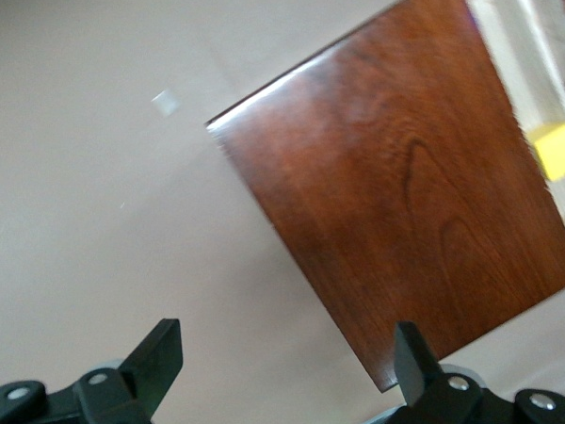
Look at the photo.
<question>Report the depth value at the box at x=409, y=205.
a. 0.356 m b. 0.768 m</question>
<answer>a.</answer>
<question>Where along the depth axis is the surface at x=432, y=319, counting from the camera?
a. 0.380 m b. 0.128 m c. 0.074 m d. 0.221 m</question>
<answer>a.</answer>
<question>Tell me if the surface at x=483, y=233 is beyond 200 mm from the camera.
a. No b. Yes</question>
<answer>b.</answer>
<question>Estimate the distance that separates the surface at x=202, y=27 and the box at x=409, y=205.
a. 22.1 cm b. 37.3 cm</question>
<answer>b.</answer>
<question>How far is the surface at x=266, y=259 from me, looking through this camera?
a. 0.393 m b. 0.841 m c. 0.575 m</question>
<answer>c.</answer>
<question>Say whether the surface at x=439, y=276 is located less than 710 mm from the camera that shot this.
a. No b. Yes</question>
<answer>b.</answer>
